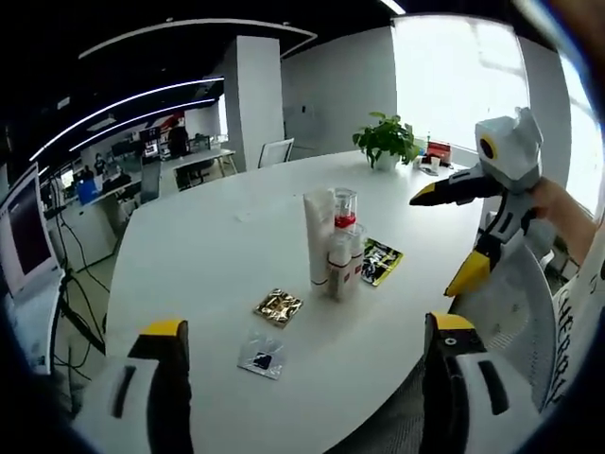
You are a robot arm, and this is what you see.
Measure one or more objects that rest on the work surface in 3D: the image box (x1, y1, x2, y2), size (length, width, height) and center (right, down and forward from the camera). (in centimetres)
1. small white bottle: [327, 231, 352, 301]; [3.1, 2.8, 11.9]; [5.5, 6.9, 29.7] cm

